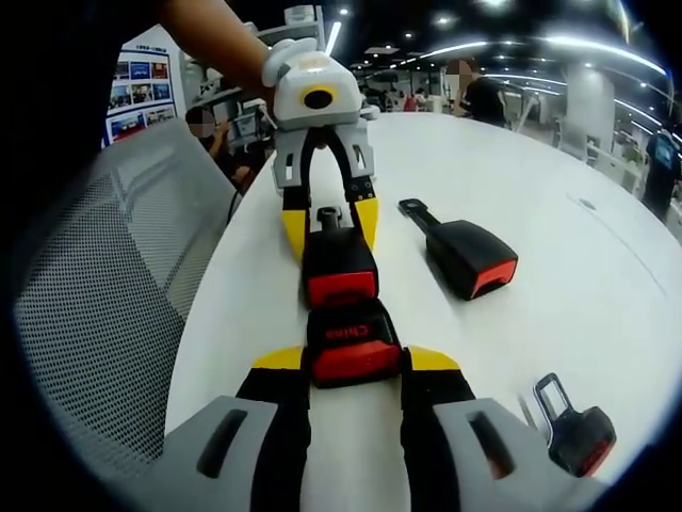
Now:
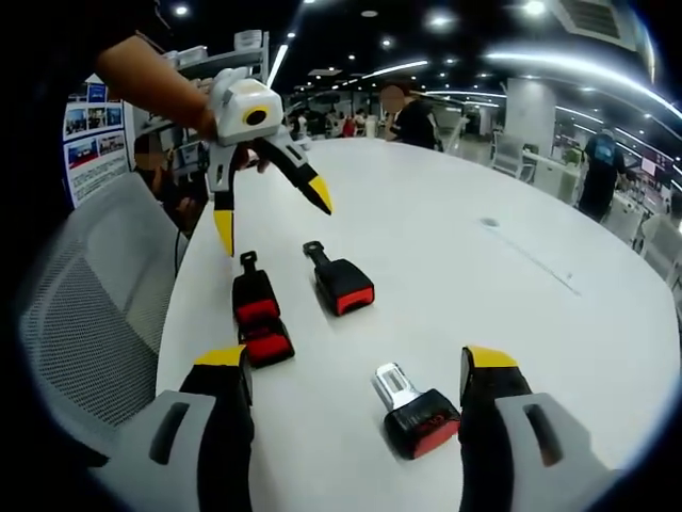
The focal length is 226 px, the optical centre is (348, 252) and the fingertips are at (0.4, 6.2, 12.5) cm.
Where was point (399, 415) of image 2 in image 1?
[560, 446]
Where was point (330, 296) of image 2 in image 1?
[462, 269]
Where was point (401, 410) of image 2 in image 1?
[563, 438]
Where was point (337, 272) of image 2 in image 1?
[462, 237]
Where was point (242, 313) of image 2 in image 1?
[318, 285]
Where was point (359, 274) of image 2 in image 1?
[496, 242]
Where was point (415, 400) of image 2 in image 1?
[580, 423]
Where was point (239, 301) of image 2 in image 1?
[313, 267]
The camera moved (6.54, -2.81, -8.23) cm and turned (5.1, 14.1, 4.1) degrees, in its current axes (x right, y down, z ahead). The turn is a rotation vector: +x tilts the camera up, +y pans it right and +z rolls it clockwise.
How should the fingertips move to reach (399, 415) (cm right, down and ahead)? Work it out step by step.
Match in image 1: (560, 446)
Lens distortion: too large to triangulate
Estimated depth ~ 13.1 cm
Right of the camera ~ 3.7 cm
Down from the camera ~ 11.9 cm
Offset = (right, down, depth) - fingertips = (3.7, 11.9, 13.1) - (0.4, 6.2, 12.5) = (3.3, 5.7, 0.6) cm
Between the fingers? no
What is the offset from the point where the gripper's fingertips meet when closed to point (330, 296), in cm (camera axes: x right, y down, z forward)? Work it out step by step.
Match in image 1: (462, 269)
Lens distortion: too large to triangulate
Estimated depth ~ 24.2 cm
Right of the camera = (x - centre x) * depth / focal length = (330 - 348) * 24.2 / 226 = -1.9 cm
Down from the camera = (y - centre y) * depth / focal length = (296 - 252) * 24.2 / 226 = 4.7 cm
Offset = (right, down, depth) - fingertips = (-1.9, 4.7, 24.2) - (0.4, 6.2, 12.5) = (-2.3, -1.5, 11.7) cm
Between the fingers? no
